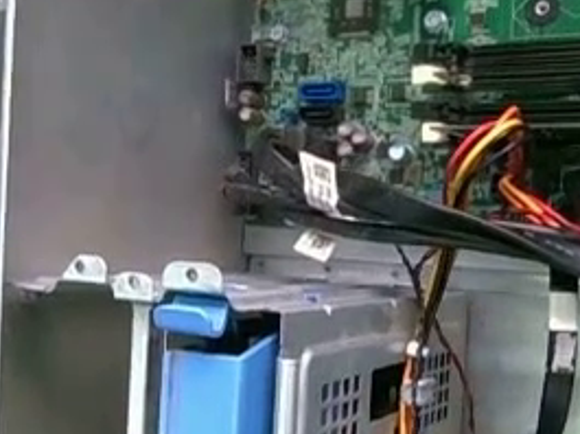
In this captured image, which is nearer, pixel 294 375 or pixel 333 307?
pixel 294 375

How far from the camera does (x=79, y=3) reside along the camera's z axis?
281 millimetres

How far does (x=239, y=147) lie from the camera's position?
14.40 inches

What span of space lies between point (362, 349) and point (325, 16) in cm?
15.8

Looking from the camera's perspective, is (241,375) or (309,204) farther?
(309,204)

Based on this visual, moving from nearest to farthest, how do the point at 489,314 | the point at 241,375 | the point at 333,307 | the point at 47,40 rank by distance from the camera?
the point at 241,375, the point at 333,307, the point at 47,40, the point at 489,314

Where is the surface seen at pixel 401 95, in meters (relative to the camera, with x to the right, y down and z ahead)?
(0.041, -0.045, 0.331)

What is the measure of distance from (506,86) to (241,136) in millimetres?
112

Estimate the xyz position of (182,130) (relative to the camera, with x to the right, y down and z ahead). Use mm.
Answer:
(-41, -33, 333)

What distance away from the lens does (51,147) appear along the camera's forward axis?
0.894 ft

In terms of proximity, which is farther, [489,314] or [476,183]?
[489,314]

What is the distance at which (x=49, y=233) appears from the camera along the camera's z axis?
0.27 meters

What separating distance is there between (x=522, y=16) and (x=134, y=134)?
0.467ft

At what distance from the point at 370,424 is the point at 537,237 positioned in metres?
0.07

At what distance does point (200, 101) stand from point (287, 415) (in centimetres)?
16.7

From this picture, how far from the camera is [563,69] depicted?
29.9cm

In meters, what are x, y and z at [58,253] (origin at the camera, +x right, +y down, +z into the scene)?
(-0.074, 0.012, 0.274)

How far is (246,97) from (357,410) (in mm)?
155

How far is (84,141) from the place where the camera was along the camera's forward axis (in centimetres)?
28.6

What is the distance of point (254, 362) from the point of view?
0.672ft

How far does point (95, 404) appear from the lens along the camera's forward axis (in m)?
0.29

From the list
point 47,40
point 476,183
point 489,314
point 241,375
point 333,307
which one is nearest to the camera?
point 241,375

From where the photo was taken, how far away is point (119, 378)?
1.003 feet
